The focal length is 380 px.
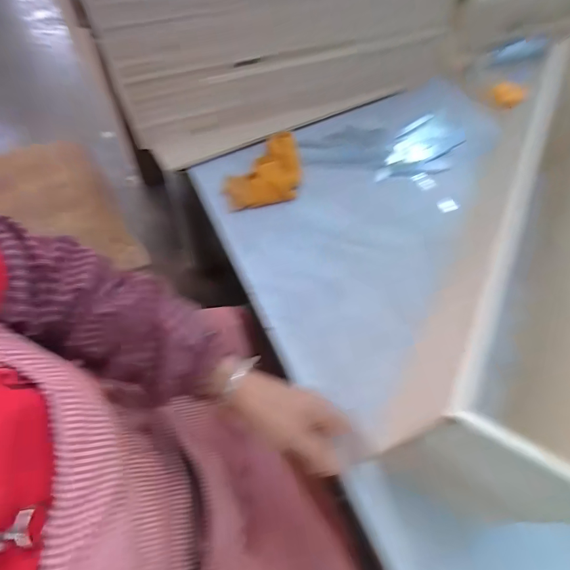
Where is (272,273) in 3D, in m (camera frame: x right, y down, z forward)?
(-0.017, -0.017, 0.530)

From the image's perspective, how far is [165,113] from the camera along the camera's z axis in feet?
1.945

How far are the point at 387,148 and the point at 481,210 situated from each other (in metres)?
0.225

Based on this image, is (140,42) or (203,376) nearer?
(203,376)

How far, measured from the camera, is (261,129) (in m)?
0.715

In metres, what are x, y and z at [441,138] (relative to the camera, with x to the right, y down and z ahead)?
(0.301, -0.281, 0.710)

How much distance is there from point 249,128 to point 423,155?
0.328 m

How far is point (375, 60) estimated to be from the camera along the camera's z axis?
700 millimetres

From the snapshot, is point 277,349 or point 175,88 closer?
point 277,349

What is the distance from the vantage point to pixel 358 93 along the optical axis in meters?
0.732

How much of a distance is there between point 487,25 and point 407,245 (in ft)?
2.443

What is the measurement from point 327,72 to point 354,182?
0.219 metres

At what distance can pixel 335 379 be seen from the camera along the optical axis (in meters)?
0.481

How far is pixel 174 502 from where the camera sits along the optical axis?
15.16 inches

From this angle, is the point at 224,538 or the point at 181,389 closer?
the point at 181,389

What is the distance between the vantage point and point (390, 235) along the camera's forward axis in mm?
576

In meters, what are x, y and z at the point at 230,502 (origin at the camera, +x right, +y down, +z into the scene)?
(-0.064, 0.255, 0.456)

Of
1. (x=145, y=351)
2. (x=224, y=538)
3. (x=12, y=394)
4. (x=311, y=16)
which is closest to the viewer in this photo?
(x=12, y=394)

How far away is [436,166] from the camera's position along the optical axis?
67.1cm

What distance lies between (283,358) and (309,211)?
23.7cm

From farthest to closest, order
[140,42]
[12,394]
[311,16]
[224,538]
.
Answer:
[311,16], [140,42], [224,538], [12,394]

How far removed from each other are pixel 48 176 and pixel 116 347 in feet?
2.557

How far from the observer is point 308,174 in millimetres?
637
